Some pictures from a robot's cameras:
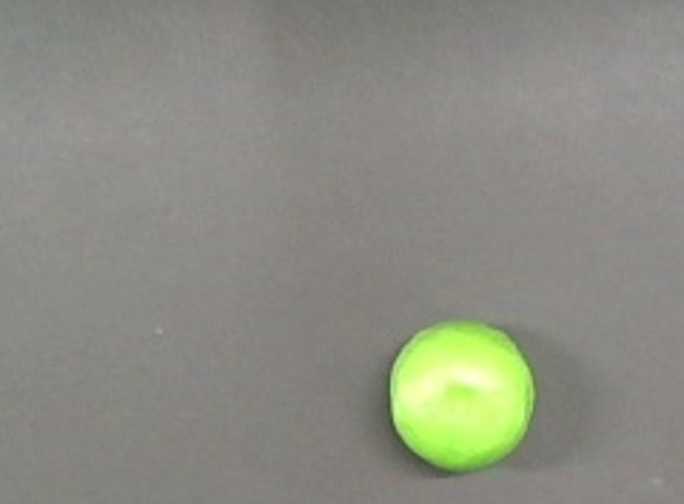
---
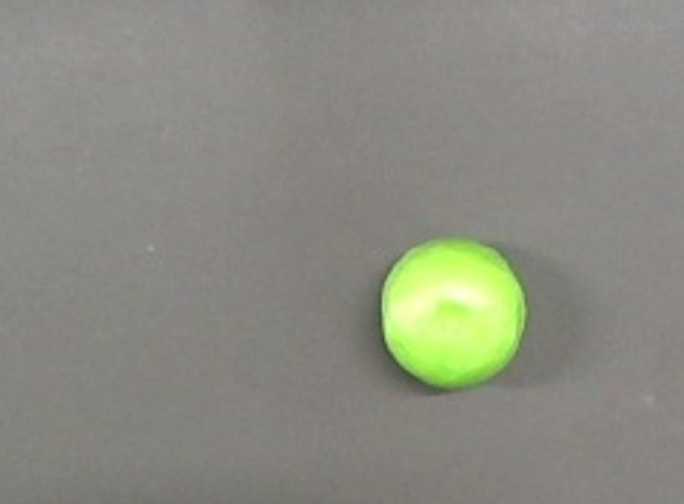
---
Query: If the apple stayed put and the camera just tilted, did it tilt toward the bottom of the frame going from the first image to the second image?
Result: yes
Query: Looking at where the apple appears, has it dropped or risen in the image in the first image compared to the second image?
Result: dropped
